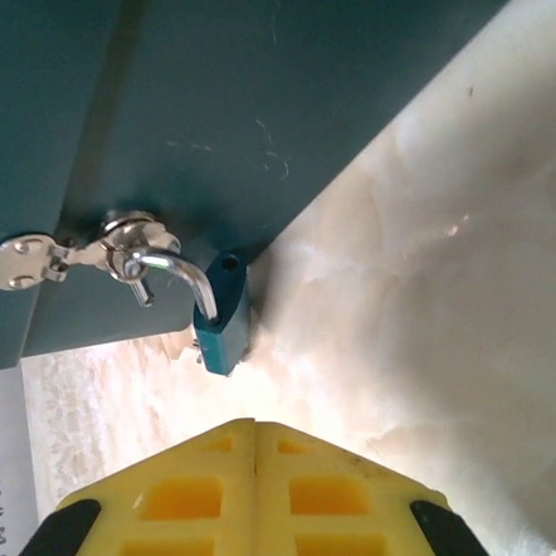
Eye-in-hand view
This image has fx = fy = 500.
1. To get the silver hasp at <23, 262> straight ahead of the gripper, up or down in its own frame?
up
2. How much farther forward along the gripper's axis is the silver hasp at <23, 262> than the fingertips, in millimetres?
about 15 mm
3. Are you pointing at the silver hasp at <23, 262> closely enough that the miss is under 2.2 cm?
no
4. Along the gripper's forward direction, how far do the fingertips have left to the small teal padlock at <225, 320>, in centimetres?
about 3.7 cm
